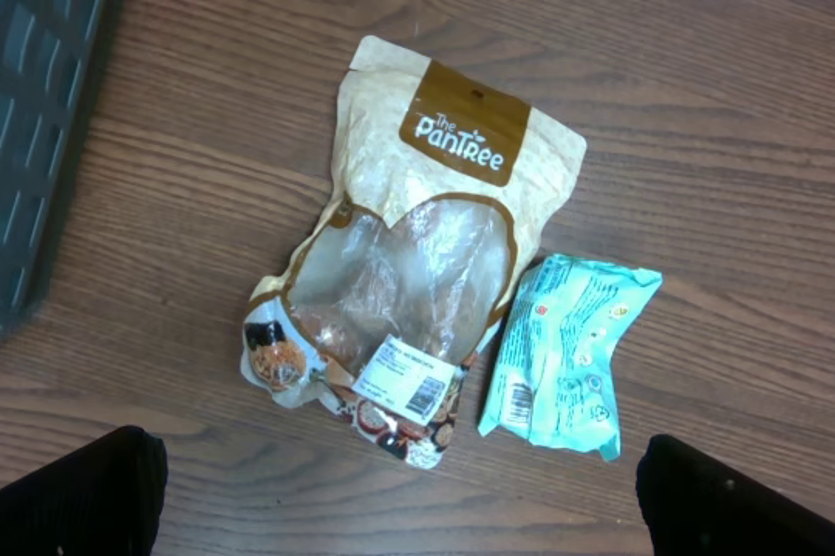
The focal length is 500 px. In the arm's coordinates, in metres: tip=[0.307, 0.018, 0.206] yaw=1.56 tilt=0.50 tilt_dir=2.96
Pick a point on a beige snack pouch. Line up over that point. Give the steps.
Beige snack pouch: at (370, 326)
Where the gripper would land: (364, 352)
Gap right in the image ≈ 0.004 m
Gap up in the image ≈ 0.015 m
Image right, in the arm's axes = (cos(yaw), sin(yaw)) = (cos(1.56), sin(1.56)) = (0.011, 1.000)
Image up, in the arm's axes = (-sin(yaw), cos(yaw)) = (-1.000, 0.011)
Move = gap right · image right + gap up · image up = 0.004 · (0.011, 1.000) + 0.015 · (-1.000, 0.011) = (-0.015, 0.004) m
New position = tip + move = (0.307, 0.018) + (-0.015, 0.004) = (0.292, 0.022) m
Length of the move = √((-0.015)² + 0.004²) = 0.016 m
Lined up already (within 0.02 m)? 0.016 < 0.02, so yes
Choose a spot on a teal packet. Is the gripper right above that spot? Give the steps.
Teal packet: at (583, 298)
Where the gripper would land: (364, 352)
Gap right in the image ≈ 0.125 m
Gap up in the image ≈ 0.030 m
Image right, in the arm's axes = (cos(yaw), sin(yaw)) = (cos(1.56), sin(1.56)) = (0.011, 1.000)
Image up, in the arm's axes = (-sin(yaw), cos(yaw)) = (-1.000, 0.011)
Move = gap right · image right + gap up · image up = 0.125 · (0.011, 1.000) + 0.030 · (-1.000, 0.011) = (-0.029, 0.125) m
New position = tip + move = (0.307, 0.018) + (-0.029, 0.125) = (0.278, 0.143) m
Length of the move = √((-0.029)² + 0.125²) = 0.128 m
Lined up (within 0.02 m)? 0.128 ≥ 0.02, so no
